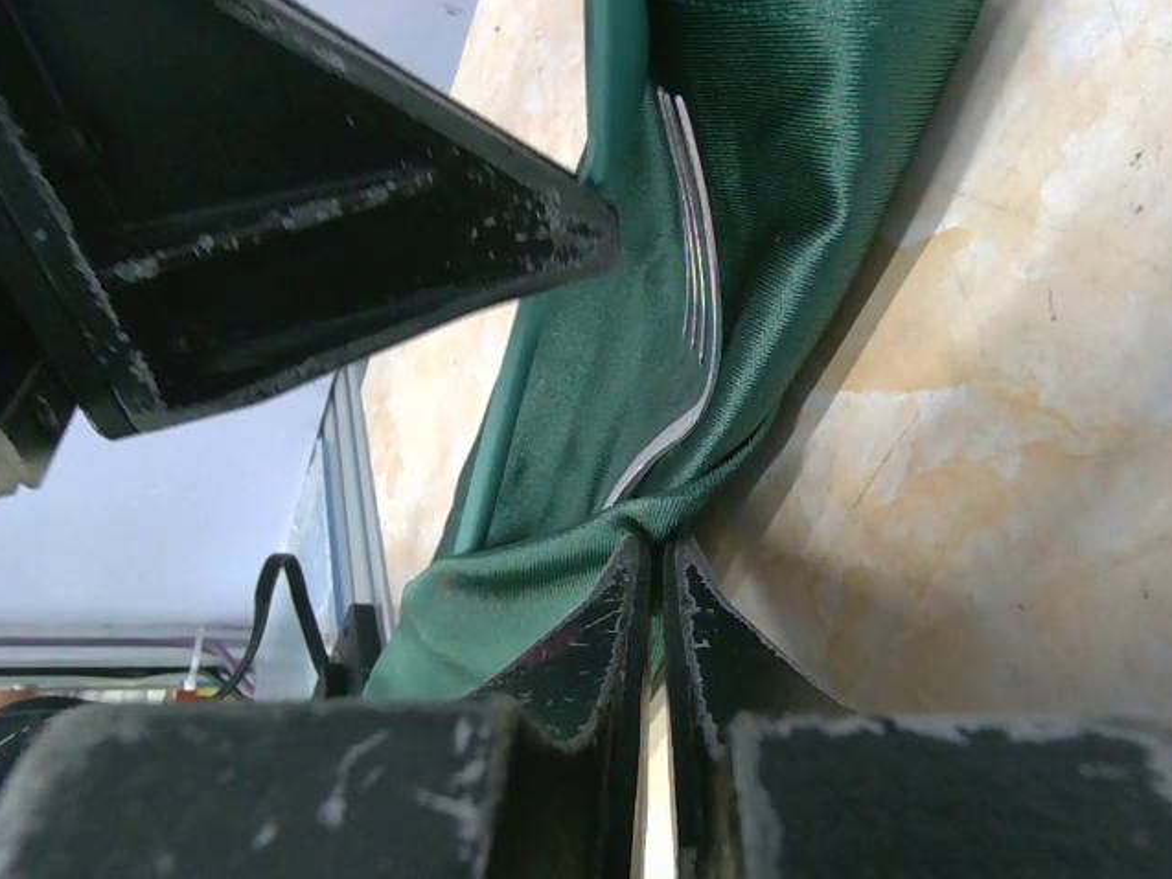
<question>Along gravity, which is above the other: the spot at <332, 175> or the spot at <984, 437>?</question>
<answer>The spot at <332, 175> is higher.</answer>
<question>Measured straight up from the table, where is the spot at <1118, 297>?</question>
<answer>It's 0.0 in up.</answer>
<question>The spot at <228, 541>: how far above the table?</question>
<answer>It's 1.6 in up.</answer>
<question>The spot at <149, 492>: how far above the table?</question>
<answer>It's 3.7 in up.</answer>
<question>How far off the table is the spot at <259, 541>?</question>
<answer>Its height is 0.8 in.</answer>
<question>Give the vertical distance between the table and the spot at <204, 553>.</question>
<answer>It's 2.2 in up.</answer>
